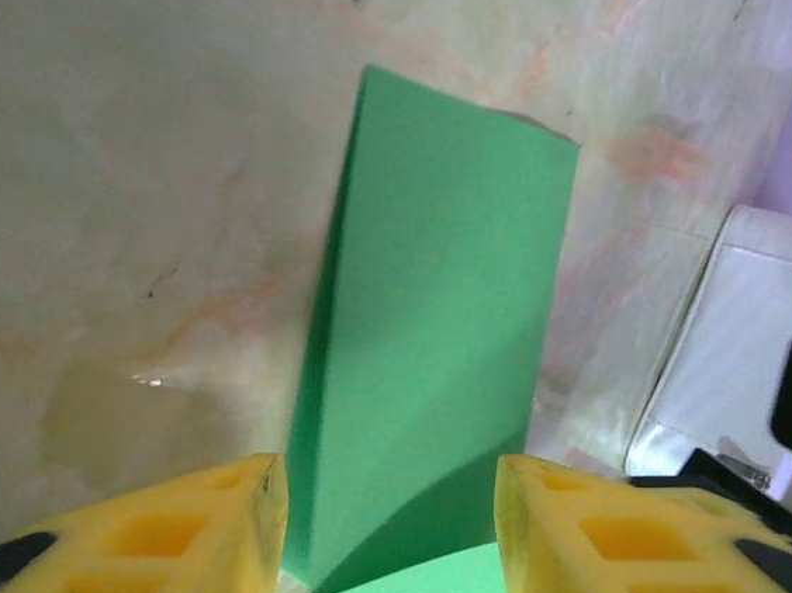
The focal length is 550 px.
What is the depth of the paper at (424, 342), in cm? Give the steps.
Real span ~ 11.4 cm
Edges: (380, 577), (470, 105)
Apparent span = sqrt((470 - 380)**2 + (577 - 105)**2) = 481 px
Distance = focal length * real span / apparent span = 550 * 11.4 / 481 = 13.0 cm
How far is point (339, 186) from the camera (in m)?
0.095
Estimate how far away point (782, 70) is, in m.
0.440
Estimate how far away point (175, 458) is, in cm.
8.6
